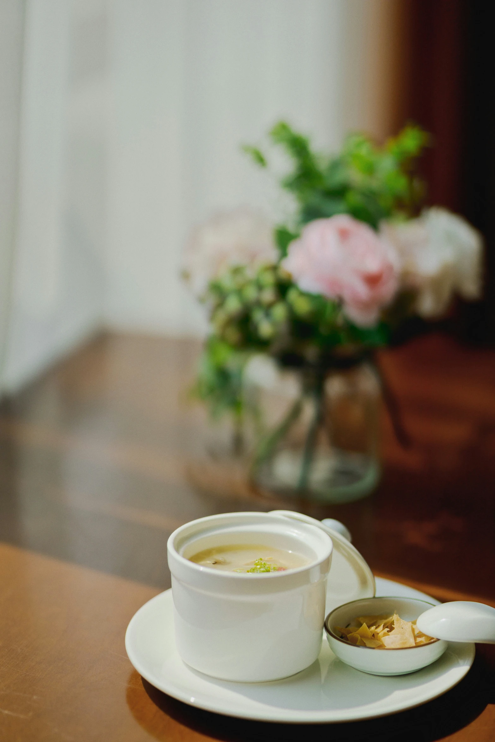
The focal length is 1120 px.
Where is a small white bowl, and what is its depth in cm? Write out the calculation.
Pixel: (381, 655)
Edge pixels: (325, 625), (444, 651)
Apparent size = √((444 - 325)² + (651 - 625)²) = 122 px
Physical size ≈ 6.7 cm
Distance = focal length × physical size / apparent size = 1120 × 6.7 / 122 = 61.5 cm
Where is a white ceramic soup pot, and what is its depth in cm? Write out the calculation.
Pixel: (249, 602)
Edge pixels: (247, 513), (249, 682)
Apparent size = √((249 - 247)² + (682 - 513)²) = 169 px
Physical size ≈ 9.2 cm
Distance = focal length × physical size / apparent size = 1120 × 9.2 / 169 = 61.0 cm
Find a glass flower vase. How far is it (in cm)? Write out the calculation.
Pixel: (315, 430)
Edge pixels: (267, 357), (358, 499)
Apparent size = √((358 - 267)² + (499 - 357)²) = 169 px
Physical size ≈ 15.1 cm
Distance = focal length × physical size / apparent size = 1120 × 15.1 / 169 = 100.1 cm
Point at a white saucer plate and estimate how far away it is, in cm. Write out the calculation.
Pixel: (294, 691)
Edge pixels: (131, 661), (458, 682)
Apparent size = √((458 - 131)² + (682 - 661)²) = 328 px
Physical size ≈ 17.9 cm
Distance = focal length × physical size / apparent size = 1120 × 17.9 / 328 = 61.1 cm
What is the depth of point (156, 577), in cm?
78.4
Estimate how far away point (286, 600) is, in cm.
60.2
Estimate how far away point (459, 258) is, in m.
0.99
